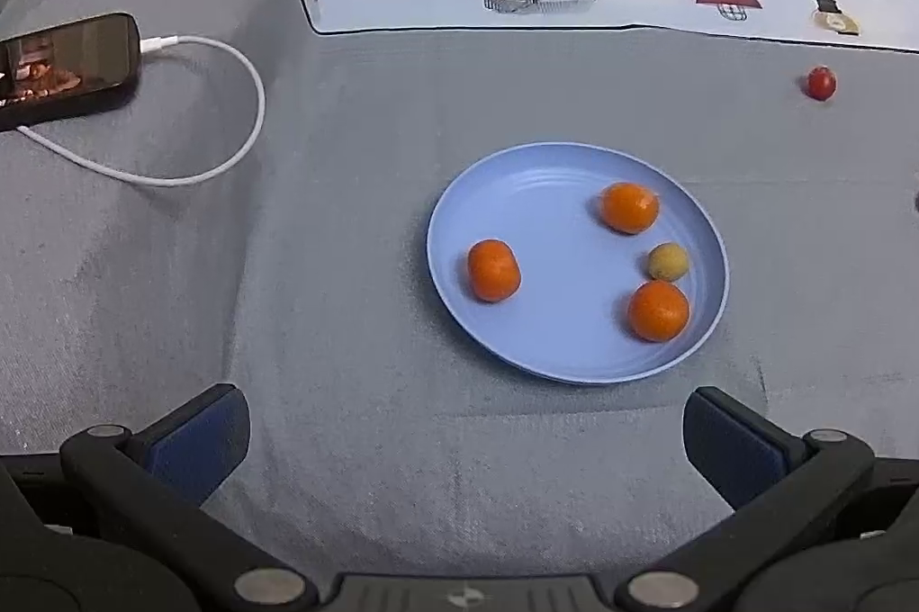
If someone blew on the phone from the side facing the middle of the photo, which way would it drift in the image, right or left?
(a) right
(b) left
b
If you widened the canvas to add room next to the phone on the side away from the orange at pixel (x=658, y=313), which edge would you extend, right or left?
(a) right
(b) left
b
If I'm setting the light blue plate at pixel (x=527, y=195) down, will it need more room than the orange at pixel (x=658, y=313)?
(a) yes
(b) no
a
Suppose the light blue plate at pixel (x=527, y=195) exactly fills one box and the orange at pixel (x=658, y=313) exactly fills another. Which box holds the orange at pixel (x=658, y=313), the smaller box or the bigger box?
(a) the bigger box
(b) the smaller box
b
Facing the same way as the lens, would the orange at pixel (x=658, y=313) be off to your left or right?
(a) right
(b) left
a
